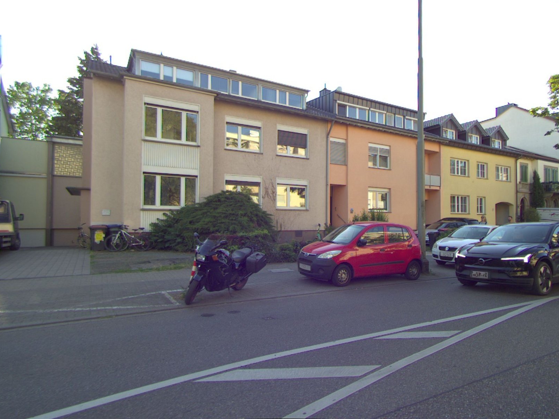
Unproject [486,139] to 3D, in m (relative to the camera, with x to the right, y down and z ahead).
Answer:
(19.80, -6.43, 32.33)

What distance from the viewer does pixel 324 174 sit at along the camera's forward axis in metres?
22.2

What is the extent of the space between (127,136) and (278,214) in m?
9.01

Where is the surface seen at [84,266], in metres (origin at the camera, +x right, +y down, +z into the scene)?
(-5.72, 1.62, 10.29)

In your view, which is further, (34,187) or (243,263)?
(34,187)

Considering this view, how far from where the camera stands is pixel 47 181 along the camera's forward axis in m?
24.2

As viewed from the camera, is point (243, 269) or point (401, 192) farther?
point (401, 192)

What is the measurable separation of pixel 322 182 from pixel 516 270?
15147 mm

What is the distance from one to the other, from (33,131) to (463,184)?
165 feet

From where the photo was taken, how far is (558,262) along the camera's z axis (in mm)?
7613

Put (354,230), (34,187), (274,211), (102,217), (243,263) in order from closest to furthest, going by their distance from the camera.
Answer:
1. (243,263)
2. (354,230)
3. (102,217)
4. (274,211)
5. (34,187)

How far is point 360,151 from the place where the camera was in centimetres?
2358

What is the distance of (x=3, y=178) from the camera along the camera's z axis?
23486 millimetres

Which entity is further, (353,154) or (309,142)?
(353,154)

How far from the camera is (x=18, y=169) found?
23928mm

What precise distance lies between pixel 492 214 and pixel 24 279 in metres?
38.0

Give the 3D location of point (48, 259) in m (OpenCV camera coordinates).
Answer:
(-7.64, 1.58, 11.63)

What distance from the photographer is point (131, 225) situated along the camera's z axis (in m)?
15.8

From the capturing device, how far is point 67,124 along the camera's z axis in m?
44.3

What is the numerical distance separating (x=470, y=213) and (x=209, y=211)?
24158 mm

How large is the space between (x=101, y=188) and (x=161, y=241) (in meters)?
3.72

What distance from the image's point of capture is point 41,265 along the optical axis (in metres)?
10.3

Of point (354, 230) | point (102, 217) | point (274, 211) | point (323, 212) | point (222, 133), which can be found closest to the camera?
point (354, 230)
